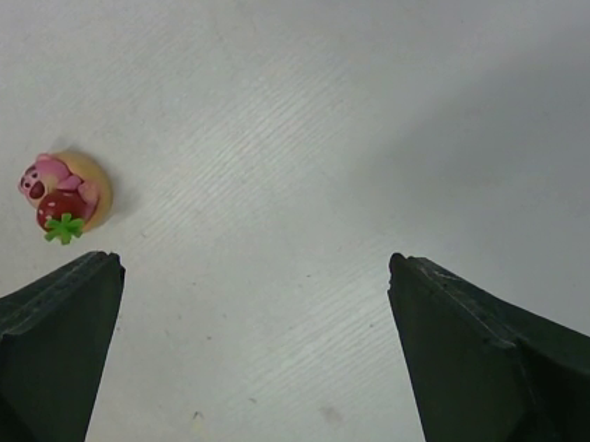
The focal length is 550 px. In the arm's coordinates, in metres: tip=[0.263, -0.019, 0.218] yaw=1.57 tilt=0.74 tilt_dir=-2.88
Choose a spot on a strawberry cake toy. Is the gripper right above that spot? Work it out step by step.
Strawberry cake toy: pixel (65, 185)
Spot straight below the gripper: (327, 141)
Gap right in the picture ≈ -0.173 m
Gap up in the picture ≈ -0.030 m
Picture right, in the arm's axes = (cos(yaw), sin(yaw)) = (cos(1.57), sin(1.57)) = (0.001, 1.000)
Picture up, in the arm's axes = (-sin(yaw), cos(yaw)) = (-1.000, 0.001)
Move = gap right × picture right + gap up × picture up = -0.173 × (0.001, 1.000) + (-0.030) × (-1.000, 0.001) = (0.030, -0.173) m
New position = tip + move = (0.263, -0.019) + (0.030, -0.173) = (0.293, -0.192) m
Length of the move = √(0.030² + (-0.173)²) = 0.176 m
Lined up (within 0.02 m)? 0.176 ≥ 0.02, so no
